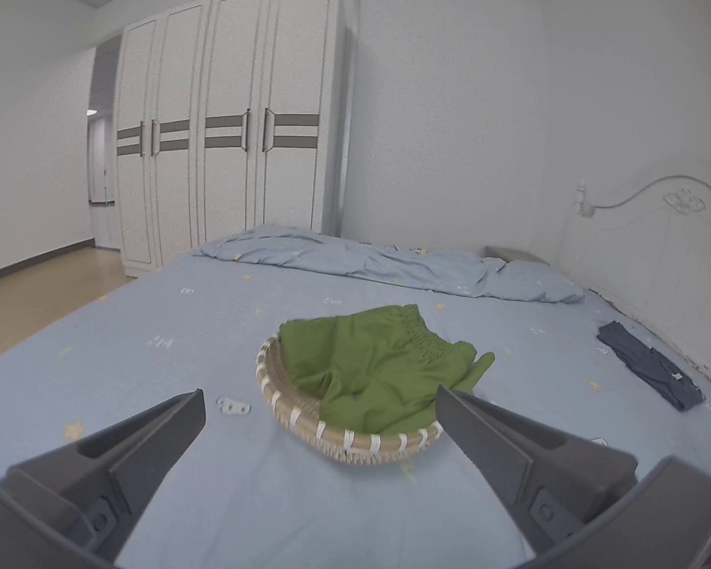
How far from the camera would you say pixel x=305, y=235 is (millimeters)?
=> Roughly 1119 millimeters from the viewpoint.
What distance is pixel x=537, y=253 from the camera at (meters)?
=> Approximately 1.763 meters.
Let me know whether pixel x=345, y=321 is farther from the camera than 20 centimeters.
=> Yep
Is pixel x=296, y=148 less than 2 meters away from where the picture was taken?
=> Yep
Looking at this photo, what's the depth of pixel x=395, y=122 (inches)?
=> Estimated at 62.6 inches.
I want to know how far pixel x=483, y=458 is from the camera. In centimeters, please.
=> Close to 6.8 centimeters.
